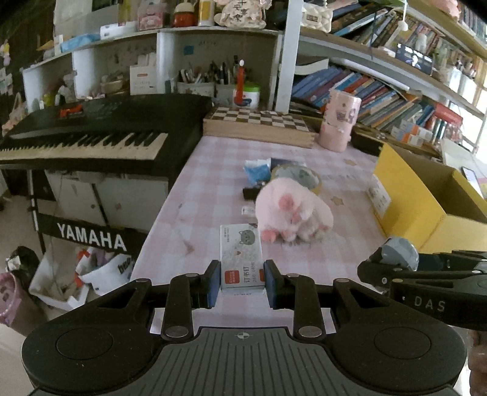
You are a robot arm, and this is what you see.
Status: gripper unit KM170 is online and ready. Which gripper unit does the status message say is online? KM170
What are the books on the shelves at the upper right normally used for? Reading
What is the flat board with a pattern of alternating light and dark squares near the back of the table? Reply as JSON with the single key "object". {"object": "checkerboard"}
How broad is the pink plush at 292,213? Answer in a sentence. I'd say 10.0 centimeters.
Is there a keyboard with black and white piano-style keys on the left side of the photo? Yes, there is.
